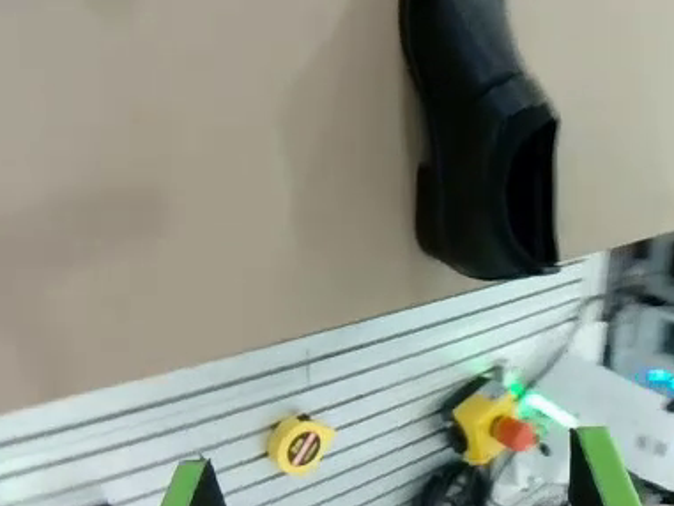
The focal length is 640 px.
How far from the camera would you say pixel (428, 66) is (mm)? Leave out the unit. 409
camera to pixel (326, 204) distance pls
Give it in mm. Leave out the unit. 419
How far away from the viewer does pixel (375, 333) sit (mm)? Leave out the unit. 671
